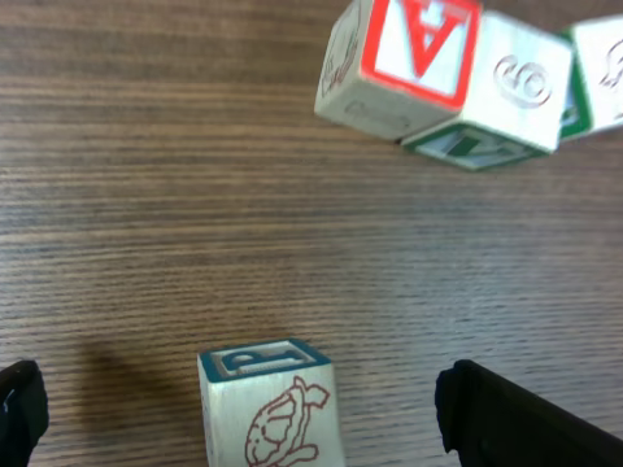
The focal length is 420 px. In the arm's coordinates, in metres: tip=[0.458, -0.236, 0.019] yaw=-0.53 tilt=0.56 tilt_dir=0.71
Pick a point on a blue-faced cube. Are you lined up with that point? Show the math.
Blue-faced cube: at (266, 382)
Where the gripper would land: (244, 383)
Offset right in the picture ≈ 0.004 m
Offset up in the picture ≈ 0.000 m
Picture right, in the arm's axes = (cos(yaw), sin(yaw)) = (cos(-0.53), sin(-0.53)) = (0.863, -0.506)
Picture up, in the arm's axes = (-sin(yaw), cos(yaw)) = (0.506, 0.863)
Move = offset right · picture right + offset up · picture up = 0.004 · (0.863, -0.506) + 0.000 · (0.506, 0.863) = (0.003, -0.002) m
Goal = tip + move = (0.458, -0.236) + (0.003, -0.002) = (0.461, -0.238) m
Length of the move = √(0.003² + (-0.002)²) = 0.004 m
Lined up (within 0.02 m)? 0.004 < 0.02, so yes
